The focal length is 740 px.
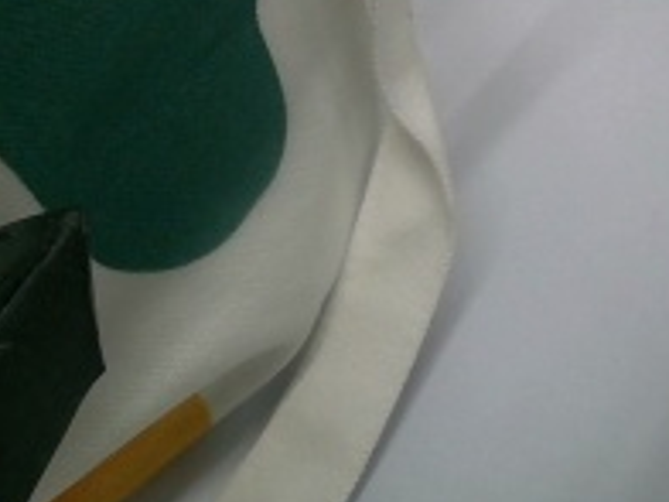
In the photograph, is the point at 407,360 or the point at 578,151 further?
the point at 578,151

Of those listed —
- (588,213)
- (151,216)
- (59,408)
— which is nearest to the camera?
(59,408)

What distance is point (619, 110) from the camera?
218 millimetres

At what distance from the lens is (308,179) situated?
0.151 metres

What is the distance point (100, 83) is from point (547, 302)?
13.6 centimetres

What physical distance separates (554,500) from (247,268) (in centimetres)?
9.2

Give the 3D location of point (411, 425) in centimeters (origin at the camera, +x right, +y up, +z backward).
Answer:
(1.8, -4.1, -17.9)

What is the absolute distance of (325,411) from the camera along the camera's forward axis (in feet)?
0.572

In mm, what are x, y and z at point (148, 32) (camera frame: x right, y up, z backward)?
(-24, 29, -95)

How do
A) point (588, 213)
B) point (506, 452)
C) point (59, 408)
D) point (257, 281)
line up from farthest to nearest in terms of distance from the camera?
1. point (588, 213)
2. point (506, 452)
3. point (257, 281)
4. point (59, 408)

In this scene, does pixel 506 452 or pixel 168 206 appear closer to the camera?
pixel 168 206

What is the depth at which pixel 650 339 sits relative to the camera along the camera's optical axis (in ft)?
0.628

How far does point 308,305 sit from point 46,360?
8.9cm

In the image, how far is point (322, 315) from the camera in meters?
0.180

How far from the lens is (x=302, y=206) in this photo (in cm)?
15.2

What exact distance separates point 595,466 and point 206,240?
0.360ft

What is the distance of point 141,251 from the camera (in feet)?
0.357

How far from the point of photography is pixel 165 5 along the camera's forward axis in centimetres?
9.5

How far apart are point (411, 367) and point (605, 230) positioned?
0.068 m

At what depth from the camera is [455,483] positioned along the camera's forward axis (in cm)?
17.4

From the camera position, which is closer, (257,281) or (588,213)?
(257,281)

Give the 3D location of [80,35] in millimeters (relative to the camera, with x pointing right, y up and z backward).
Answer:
(-30, 26, -86)

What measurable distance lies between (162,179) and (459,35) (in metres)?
0.140
